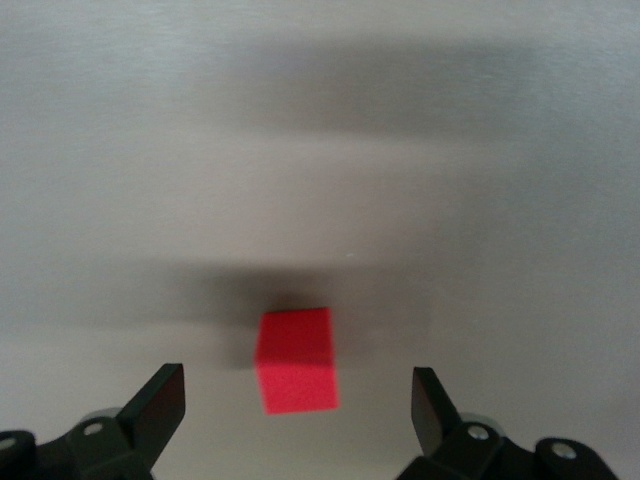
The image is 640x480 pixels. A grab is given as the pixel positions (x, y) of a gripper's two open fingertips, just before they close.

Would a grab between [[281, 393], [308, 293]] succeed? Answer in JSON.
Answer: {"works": true}

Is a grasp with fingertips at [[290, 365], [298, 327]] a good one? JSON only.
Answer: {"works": false, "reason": "too_narrow"}

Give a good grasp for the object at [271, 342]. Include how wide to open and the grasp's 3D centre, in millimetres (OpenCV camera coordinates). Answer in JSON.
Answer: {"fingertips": [[244, 351], [356, 343]], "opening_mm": 56, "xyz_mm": [-11, 51, 192]}

